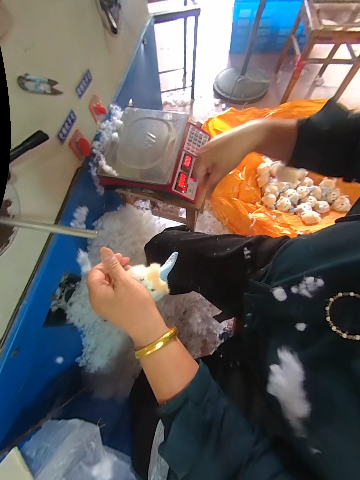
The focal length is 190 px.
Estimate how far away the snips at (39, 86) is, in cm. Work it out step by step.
Opposite edges: (16, 80), (62, 91)
True size ≈ 10.0 cm
Apparent size = √((62 − 16)² + (91 − 80)²) = 47 px
Depth = focal length × true size ÷ apparent size = 190 × 10.0 ÷ 47 = 40.4 cm
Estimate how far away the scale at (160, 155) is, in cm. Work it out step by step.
Opposite edges: (99, 169), (197, 186)
True size ≈ 33.0 cm
Apparent size = √((197 − 99)² + (186 − 169)²) = 99 px
Depth = focal length × true size ÷ apparent size = 190 × 33.0 ÷ 99 = 63.3 cm
